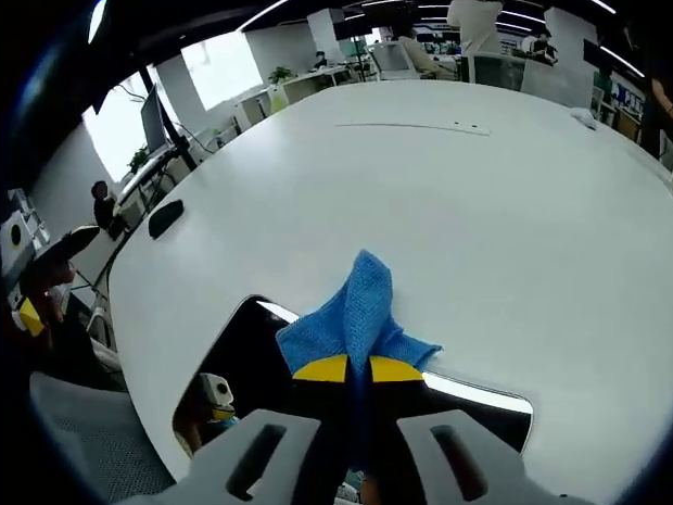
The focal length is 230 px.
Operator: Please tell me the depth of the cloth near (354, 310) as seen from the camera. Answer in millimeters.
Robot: 109 mm
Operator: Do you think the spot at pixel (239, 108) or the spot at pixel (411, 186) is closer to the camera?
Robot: the spot at pixel (411, 186)
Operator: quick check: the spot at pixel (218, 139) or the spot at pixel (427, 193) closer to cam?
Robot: the spot at pixel (427, 193)
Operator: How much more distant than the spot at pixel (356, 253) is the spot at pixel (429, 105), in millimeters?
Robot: 241 mm
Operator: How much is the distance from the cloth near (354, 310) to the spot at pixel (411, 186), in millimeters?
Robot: 176 mm
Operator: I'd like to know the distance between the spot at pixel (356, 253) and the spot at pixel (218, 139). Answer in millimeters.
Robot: 4832 mm
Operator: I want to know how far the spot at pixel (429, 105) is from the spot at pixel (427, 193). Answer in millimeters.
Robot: 384 mm
